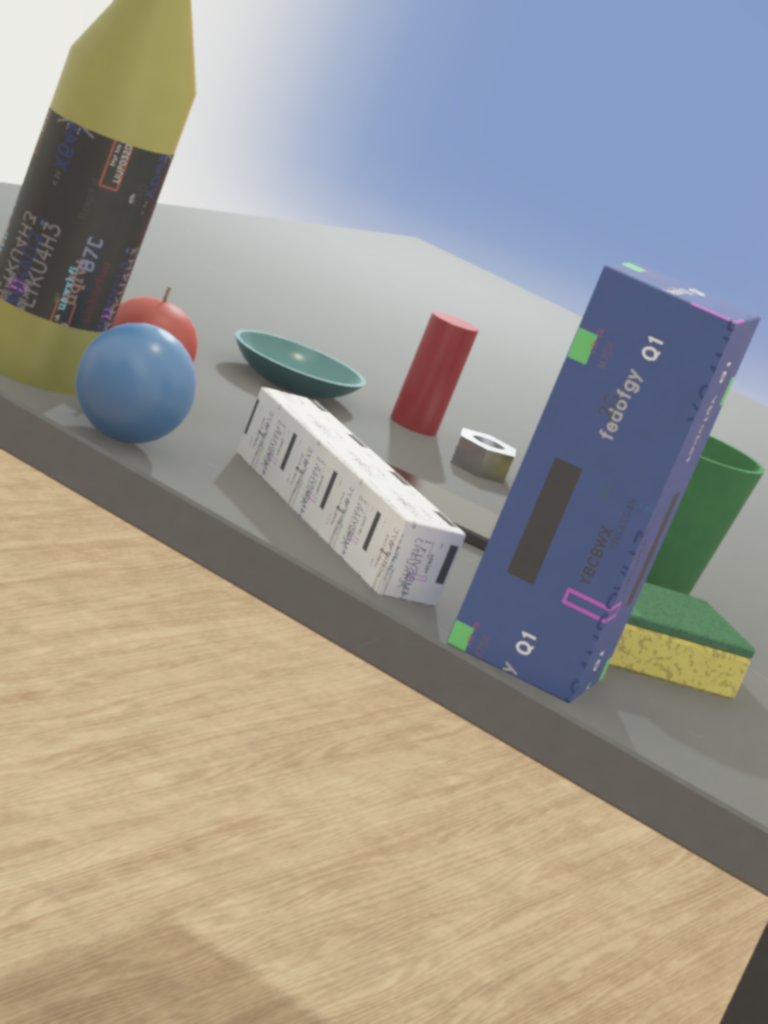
### Where along the depth axis is the surface at x=172, y=355, counting from the camera?
Seen from the camera, the surface at x=172, y=355 lies at a depth of 1.27 m.

### Where along the depth axis is the bowl near x=300, y=359, counting from the camera?
Seen from the camera, the bowl near x=300, y=359 lies at a depth of 1.63 m.

### Where along the depth axis is the nut near x=483, y=456, counting from the camera?
Seen from the camera, the nut near x=483, y=456 lies at a depth of 1.54 m.

